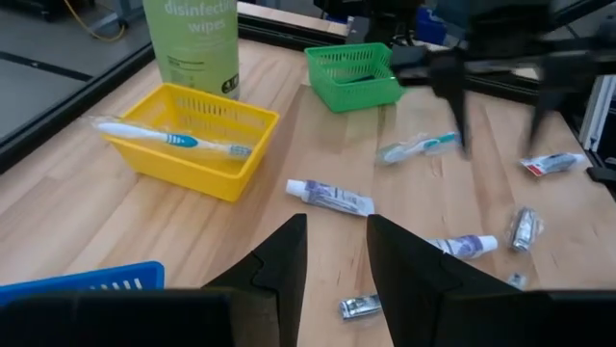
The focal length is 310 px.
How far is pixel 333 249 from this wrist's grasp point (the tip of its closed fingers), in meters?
0.213

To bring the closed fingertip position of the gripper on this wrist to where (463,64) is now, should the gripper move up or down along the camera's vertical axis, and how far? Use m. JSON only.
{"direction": "up", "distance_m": 0.114}

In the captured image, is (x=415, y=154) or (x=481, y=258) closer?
(x=481, y=258)

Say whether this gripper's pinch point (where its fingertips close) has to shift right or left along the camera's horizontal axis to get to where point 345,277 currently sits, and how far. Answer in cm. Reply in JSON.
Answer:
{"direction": "right", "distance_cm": 2.3}

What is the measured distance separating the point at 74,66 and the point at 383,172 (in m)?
2.321

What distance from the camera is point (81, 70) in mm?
1936

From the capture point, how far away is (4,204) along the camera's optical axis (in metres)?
0.300

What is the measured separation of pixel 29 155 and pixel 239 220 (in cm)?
25.0

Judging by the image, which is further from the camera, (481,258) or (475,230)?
(475,230)

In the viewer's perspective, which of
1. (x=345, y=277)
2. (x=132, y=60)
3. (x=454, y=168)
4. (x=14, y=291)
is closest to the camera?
(x=14, y=291)

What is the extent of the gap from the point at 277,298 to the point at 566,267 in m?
0.403

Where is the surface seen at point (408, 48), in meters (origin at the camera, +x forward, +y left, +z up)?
(0.278, -0.088, 0.114)

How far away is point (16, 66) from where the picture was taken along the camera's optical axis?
186.3cm

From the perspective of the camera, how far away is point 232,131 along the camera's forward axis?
0.388 metres

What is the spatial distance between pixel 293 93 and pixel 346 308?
0.342m

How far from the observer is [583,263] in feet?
1.125

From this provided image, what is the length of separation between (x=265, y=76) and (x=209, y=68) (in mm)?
143

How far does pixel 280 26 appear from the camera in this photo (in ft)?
2.081

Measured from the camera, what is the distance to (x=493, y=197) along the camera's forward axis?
15.62 inches

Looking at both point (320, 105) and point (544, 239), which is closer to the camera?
point (544, 239)

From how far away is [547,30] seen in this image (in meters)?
0.235

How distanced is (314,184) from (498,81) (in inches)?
18.82

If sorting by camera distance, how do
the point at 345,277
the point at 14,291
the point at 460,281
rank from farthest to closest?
1. the point at 345,277
2. the point at 14,291
3. the point at 460,281

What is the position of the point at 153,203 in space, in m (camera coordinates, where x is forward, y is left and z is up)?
(0.323, 0.164, -0.029)

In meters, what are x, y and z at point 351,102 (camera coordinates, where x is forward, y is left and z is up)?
(0.470, -0.062, 0.111)

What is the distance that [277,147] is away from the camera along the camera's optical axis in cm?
40.7

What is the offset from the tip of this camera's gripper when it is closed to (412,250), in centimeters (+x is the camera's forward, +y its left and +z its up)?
(-3.3, -1.5, 0.1)
